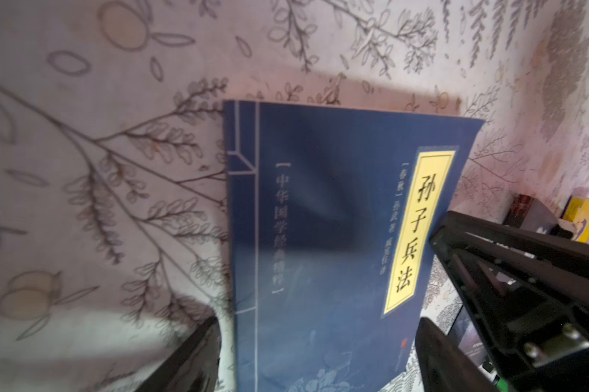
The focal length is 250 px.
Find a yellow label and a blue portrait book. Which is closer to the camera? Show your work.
Yellow label: pixel (432, 166), depth ≈ 13.2 cm
Blue portrait book: pixel (342, 180), depth ≈ 10.1 cm
Comparison: 10.1 < 13.2
Closer: blue portrait book
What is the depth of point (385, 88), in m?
0.10
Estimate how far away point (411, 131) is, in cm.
11.4
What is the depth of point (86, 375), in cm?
7.3
